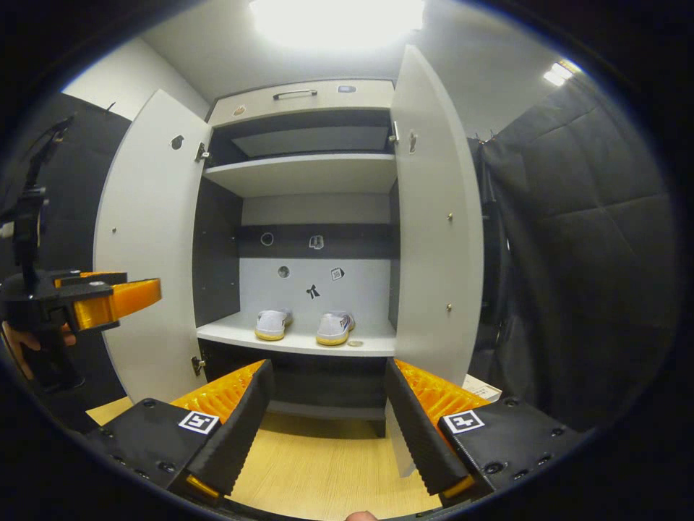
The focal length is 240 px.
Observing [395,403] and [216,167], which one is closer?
[395,403]

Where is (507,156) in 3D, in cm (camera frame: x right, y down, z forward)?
(81.7, -58.9, 82.8)

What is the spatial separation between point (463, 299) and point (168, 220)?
1.683 feet

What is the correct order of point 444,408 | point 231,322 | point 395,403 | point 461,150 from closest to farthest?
point 444,408 < point 395,403 < point 461,150 < point 231,322

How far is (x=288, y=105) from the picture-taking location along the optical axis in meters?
0.44

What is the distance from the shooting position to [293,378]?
1.877 feet

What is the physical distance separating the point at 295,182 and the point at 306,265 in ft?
0.93

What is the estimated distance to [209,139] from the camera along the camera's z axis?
1.451 ft

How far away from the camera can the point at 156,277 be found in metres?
0.33

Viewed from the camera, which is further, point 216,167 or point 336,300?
point 336,300

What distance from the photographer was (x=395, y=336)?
1.676 feet

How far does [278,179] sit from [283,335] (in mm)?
447

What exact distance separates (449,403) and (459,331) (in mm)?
102

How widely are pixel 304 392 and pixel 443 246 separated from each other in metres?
0.53

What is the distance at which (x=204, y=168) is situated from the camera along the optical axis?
456 millimetres

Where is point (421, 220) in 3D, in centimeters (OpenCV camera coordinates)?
(10.3, -6.3, 30.4)

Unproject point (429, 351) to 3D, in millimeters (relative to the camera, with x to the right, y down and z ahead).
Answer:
(98, 120, 241)

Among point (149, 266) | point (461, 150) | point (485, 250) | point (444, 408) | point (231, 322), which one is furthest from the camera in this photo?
point (485, 250)

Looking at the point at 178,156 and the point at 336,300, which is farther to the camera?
the point at 336,300

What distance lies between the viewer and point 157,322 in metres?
0.32

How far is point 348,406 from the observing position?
0.45 meters

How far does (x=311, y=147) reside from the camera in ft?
2.14

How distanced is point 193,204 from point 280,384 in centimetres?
57.6
